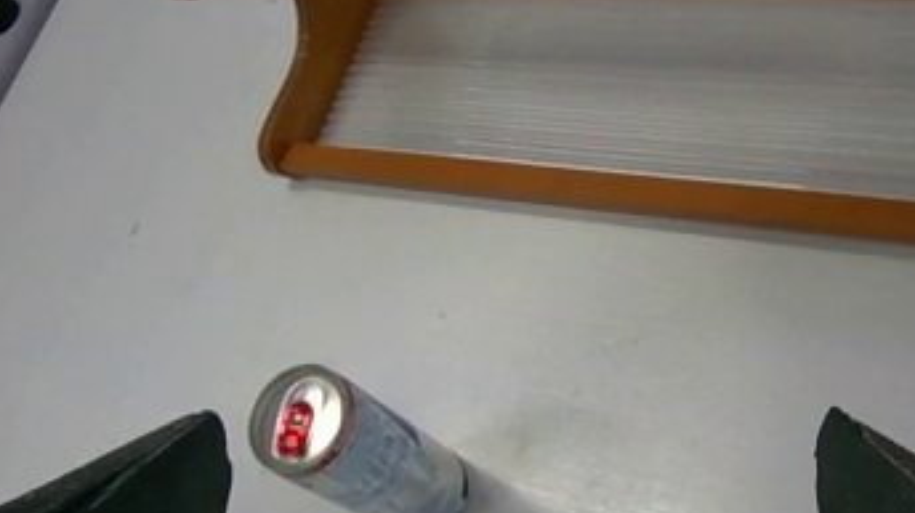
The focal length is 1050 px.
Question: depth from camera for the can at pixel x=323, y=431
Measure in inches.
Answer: Approximately 18.0 inches.

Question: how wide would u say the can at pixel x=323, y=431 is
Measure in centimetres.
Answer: Roughly 4.8 centimetres.

